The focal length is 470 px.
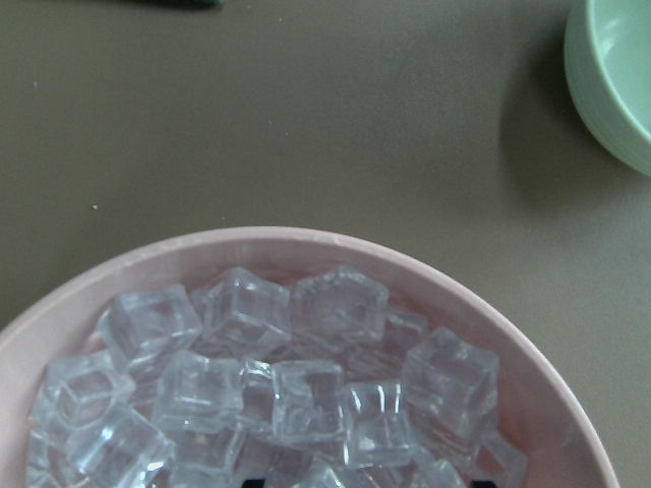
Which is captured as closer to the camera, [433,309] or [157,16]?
[433,309]

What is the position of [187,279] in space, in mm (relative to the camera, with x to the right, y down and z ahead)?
(-45, 12, 151)

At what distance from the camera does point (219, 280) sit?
0.515 feet

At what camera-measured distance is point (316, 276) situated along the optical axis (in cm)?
15.7

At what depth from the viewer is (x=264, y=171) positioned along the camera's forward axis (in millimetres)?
229

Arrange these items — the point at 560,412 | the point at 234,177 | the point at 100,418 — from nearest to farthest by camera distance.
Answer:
1. the point at 560,412
2. the point at 100,418
3. the point at 234,177

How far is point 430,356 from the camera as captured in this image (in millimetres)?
155

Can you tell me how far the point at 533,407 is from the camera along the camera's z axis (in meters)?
0.142

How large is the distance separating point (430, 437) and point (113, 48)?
0.744 ft

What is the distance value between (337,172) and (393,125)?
3.7cm

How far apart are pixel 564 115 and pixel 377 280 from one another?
15.6 cm

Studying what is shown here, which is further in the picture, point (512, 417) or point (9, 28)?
point (9, 28)

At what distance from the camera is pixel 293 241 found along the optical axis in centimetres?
13.3

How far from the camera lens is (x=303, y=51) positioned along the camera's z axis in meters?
0.235

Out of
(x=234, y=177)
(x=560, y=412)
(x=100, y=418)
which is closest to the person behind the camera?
(x=560, y=412)

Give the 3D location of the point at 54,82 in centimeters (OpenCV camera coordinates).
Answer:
(-13.3, -7.8, 22.9)

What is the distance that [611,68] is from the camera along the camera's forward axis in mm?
233

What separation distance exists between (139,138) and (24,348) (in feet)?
0.412

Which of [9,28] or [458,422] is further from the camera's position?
[9,28]

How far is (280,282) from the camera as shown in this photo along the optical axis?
16.2 cm

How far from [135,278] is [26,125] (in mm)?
144

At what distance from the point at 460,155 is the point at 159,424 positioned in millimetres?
177

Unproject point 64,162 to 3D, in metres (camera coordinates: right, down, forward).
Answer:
(-0.126, -0.039, 0.226)
